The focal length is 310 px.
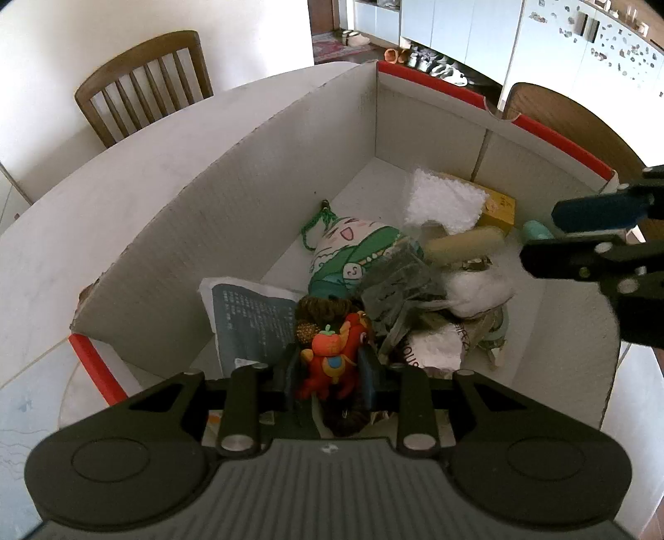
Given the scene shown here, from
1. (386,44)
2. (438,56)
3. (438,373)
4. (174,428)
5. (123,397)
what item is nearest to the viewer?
(174,428)

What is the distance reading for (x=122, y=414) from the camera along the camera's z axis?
0.201ft

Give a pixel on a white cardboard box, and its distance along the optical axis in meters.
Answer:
(432, 83), 0.192 meters

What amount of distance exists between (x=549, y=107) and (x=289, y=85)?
43.2cm

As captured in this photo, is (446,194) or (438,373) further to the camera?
(446,194)

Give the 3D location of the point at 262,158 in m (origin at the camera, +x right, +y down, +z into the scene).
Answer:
(-0.040, -0.070, 0.174)

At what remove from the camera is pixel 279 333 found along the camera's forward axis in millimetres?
166

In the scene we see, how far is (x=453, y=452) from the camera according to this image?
5.2 cm

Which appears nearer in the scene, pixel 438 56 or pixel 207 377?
pixel 207 377

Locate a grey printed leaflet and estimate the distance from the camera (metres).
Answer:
(248, 320), 0.157 metres

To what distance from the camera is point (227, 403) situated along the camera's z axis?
77 mm

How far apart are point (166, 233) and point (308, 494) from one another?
138 millimetres

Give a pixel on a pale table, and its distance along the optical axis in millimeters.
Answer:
[124, 195], 305 millimeters

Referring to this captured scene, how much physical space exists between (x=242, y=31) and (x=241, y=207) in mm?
1081

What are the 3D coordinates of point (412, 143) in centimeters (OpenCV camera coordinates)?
(7.4, -11.9, 25.2)

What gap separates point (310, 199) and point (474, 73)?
2.156m

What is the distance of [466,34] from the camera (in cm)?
140.1

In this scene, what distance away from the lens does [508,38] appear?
1.174 meters

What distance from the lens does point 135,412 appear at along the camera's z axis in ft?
0.207

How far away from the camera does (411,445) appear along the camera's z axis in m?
0.057
